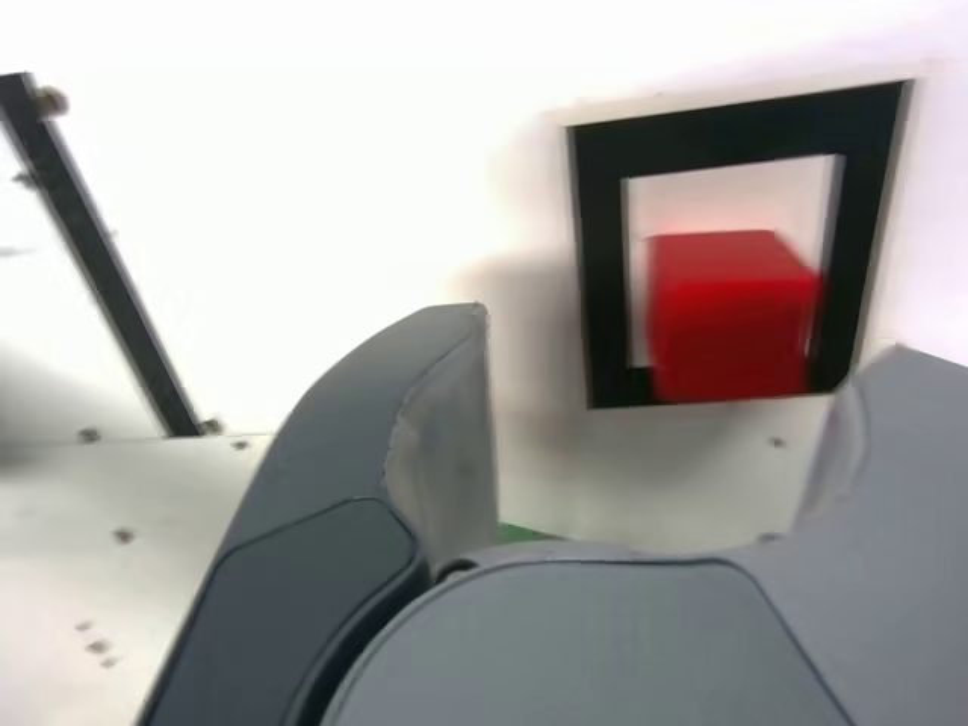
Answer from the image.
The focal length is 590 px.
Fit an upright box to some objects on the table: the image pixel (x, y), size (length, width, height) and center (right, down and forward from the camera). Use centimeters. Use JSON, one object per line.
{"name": "red cube", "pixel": [729, 315], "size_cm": [4.2, 3.7, 4.6], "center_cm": [7.0, -1.7, 18.2]}

